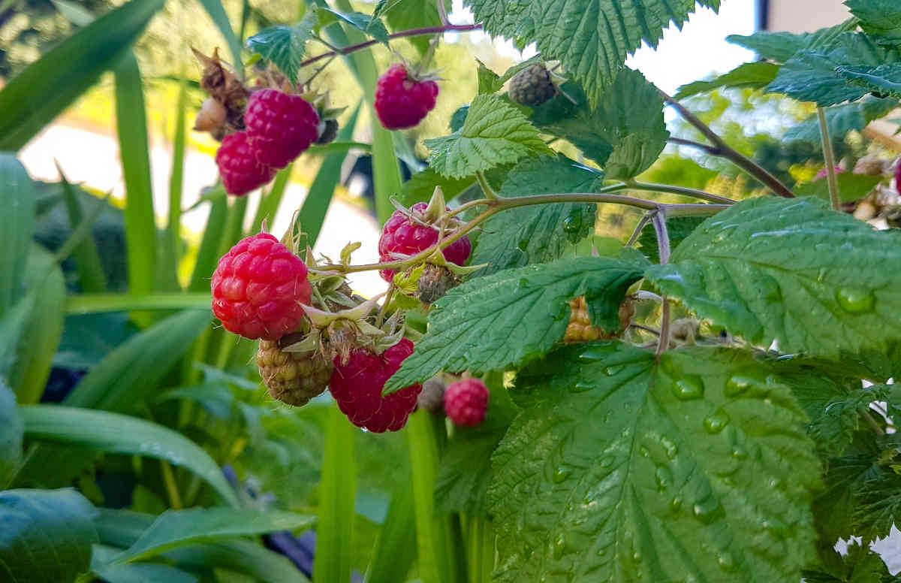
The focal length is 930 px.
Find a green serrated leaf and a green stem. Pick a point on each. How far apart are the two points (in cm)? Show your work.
Green serrated leaf: pixel (513, 315), depth ~ 14.8 cm
Green stem: pixel (540, 201), depth ~ 17.3 cm
Difference in the image plane ~ 2.2 cm
Depth difference = 17.3 - 14.8 = 2.5 cm
Straight-line distance = sqrt(difference in the image plane**2 + depth difference**2) = sqrt(2.2**2 + 2.5**2) = 3.3 cm
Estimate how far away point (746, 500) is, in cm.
13.2
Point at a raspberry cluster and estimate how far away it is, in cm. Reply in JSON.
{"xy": [266, 140], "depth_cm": 24.0}
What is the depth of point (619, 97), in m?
0.200
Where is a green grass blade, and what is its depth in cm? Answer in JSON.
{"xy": [135, 175], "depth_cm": 48.4}
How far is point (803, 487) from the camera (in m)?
0.131
